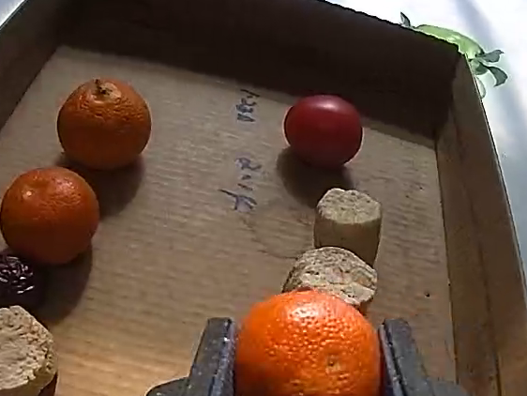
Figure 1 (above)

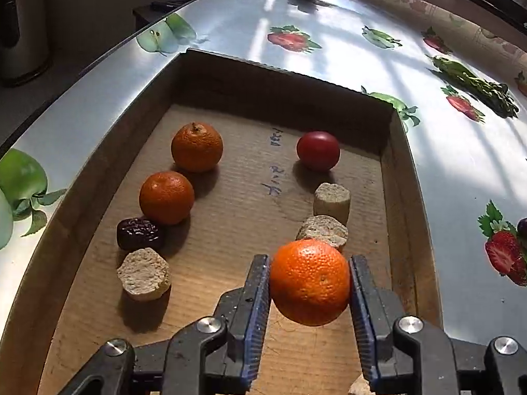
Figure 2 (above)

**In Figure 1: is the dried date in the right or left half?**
Left

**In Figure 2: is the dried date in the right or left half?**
Left

